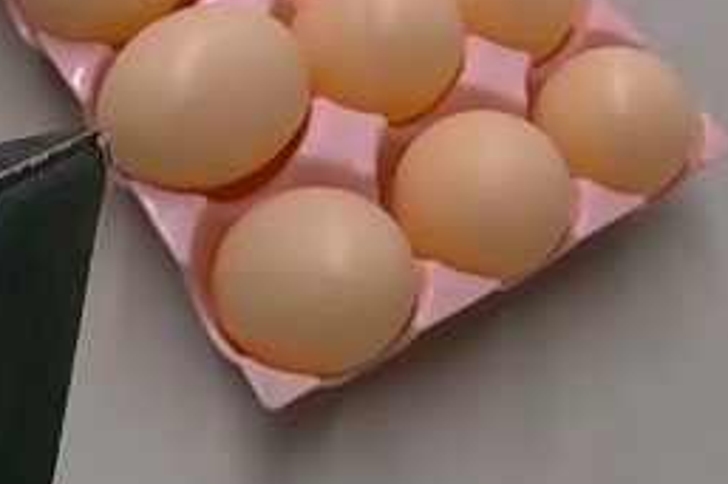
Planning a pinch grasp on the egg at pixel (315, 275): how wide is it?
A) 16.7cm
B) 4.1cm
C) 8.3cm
B
